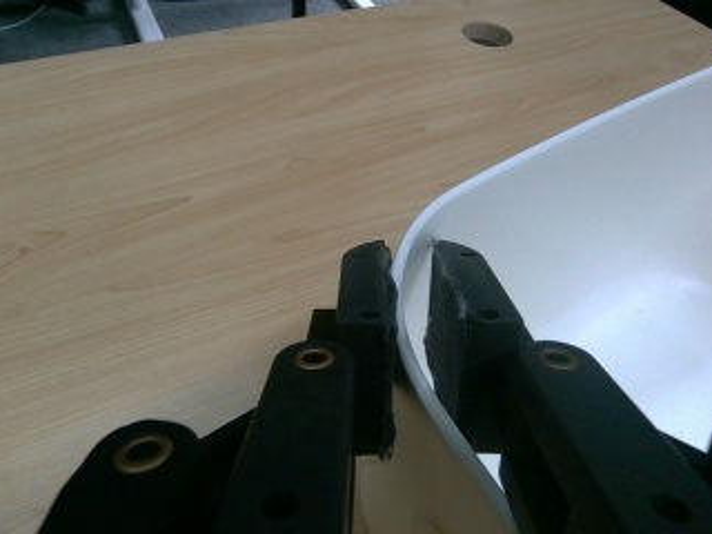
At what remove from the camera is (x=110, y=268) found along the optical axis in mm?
263

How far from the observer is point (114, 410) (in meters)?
0.21

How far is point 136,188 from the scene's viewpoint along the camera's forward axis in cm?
30.1

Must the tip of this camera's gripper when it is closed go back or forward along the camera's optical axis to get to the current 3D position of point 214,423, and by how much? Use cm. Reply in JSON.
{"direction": "forward", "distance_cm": 10.2}

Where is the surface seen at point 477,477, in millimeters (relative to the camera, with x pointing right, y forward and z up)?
(18, 71, -31)

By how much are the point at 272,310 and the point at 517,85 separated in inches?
11.64

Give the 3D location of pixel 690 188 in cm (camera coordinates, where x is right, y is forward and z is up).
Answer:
(14.6, 20.7, 3.4)

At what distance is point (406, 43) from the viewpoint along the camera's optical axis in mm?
436

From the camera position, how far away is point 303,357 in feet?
0.24

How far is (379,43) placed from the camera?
0.43 m

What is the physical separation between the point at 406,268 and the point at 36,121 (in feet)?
1.11

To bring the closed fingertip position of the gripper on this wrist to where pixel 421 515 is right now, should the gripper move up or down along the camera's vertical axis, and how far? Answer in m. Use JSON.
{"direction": "down", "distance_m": 0.039}

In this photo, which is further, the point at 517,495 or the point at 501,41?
the point at 501,41

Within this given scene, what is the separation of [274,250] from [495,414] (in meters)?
0.21

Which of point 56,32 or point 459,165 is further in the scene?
point 56,32

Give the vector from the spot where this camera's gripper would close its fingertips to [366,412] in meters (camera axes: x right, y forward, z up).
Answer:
(-0.010, -0.033, -0.017)

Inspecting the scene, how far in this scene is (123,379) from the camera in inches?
8.83

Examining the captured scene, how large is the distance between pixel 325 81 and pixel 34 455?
0.32 meters

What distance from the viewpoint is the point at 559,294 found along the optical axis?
0.20 metres

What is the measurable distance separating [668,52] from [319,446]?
1.858 feet

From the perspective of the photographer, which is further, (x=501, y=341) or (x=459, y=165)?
(x=459, y=165)

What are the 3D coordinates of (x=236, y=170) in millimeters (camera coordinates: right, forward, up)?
(-78, 317, 64)

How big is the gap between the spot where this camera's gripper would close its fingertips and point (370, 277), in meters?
0.02

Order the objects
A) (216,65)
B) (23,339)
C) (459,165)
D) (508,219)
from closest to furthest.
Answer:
(508,219) → (23,339) → (459,165) → (216,65)

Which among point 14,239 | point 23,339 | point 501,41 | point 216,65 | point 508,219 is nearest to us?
point 508,219

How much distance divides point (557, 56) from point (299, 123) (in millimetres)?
263

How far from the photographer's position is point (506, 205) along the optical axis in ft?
0.49
